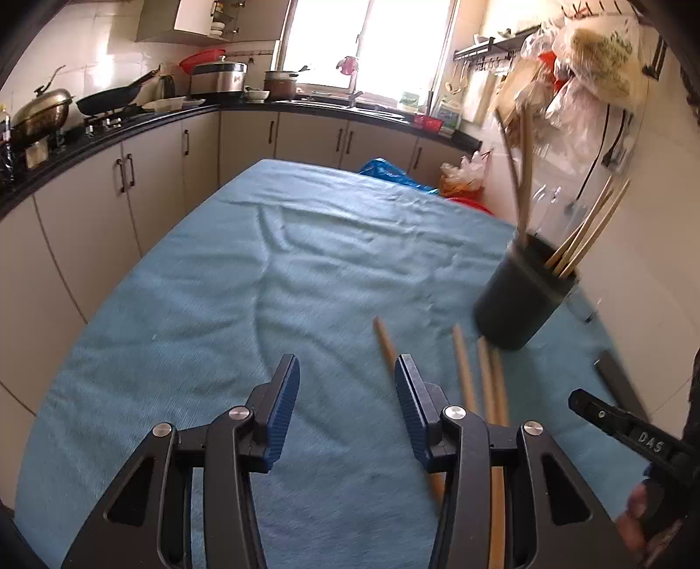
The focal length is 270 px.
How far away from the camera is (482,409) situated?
0.181 metres

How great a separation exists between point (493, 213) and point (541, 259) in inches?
37.31

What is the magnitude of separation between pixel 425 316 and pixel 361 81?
1.913m

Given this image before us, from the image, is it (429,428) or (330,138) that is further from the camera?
(330,138)

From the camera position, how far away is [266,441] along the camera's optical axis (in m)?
0.070

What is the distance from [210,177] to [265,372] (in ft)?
4.967

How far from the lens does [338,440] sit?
0.149 meters

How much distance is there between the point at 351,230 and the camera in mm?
338

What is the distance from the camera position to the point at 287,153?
1290 millimetres

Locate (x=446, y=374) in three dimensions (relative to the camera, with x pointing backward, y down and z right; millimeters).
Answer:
(-202, 67, 80)

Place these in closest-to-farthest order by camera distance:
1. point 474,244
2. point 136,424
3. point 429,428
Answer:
point 429,428, point 136,424, point 474,244

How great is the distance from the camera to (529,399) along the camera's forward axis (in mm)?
195

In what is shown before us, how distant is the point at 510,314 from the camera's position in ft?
0.710

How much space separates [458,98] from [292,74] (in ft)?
3.494

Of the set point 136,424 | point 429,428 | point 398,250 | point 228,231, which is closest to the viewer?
point 429,428

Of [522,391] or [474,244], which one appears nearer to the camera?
[522,391]

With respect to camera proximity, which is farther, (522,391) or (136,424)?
(522,391)

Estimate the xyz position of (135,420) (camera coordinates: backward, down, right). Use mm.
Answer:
(-116, 82, -136)

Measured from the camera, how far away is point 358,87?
1480mm

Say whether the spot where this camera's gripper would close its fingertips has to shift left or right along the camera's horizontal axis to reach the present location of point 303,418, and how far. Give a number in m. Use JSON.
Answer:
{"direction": "left", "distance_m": 0.028}

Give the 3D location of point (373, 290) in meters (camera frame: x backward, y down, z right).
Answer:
(-0.260, -0.001, 0.024)

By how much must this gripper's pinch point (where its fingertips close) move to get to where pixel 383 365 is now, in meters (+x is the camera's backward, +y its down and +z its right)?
(-0.068, 0.021, 0.027)

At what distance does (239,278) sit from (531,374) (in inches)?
11.92

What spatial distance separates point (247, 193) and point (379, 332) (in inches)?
11.53

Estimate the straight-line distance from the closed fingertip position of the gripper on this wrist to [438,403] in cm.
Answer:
5.7

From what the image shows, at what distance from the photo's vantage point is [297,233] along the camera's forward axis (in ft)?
1.004

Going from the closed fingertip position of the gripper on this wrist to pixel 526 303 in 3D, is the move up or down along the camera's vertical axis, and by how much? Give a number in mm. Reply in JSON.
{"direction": "up", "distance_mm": 25}
